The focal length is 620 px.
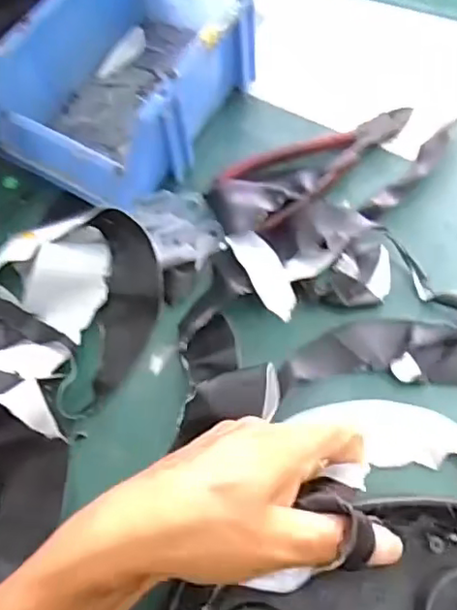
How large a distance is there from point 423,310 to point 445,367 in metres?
0.035

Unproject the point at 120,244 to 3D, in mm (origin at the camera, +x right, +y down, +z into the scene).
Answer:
(-65, -36, 370)

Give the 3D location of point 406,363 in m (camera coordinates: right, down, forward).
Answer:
(0.099, 0.032, 0.348)

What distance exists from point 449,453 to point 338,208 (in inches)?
5.92

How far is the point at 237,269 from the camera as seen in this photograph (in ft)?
1.183

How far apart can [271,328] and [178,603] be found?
15.6 cm

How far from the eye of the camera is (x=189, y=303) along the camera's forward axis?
378 millimetres

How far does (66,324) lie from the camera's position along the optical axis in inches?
14.64

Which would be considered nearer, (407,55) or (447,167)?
(447,167)

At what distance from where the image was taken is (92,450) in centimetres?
34.1

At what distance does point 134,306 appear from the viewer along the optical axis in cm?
36.1

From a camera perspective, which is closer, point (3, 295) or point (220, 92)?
point (3, 295)

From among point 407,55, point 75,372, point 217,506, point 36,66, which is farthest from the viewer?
point 407,55

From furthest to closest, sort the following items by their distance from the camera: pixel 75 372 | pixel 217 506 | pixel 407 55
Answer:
1. pixel 407 55
2. pixel 75 372
3. pixel 217 506

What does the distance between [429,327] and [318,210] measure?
93 mm

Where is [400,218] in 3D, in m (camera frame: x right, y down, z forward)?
(0.108, -0.054, 0.390)

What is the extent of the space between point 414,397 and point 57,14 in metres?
0.325

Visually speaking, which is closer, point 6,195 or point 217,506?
point 217,506

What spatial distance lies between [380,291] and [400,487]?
111mm

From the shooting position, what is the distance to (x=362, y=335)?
0.358 meters

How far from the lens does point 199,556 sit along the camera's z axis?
0.238 m

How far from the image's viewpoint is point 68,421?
0.340 meters

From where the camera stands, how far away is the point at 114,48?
45.2 cm
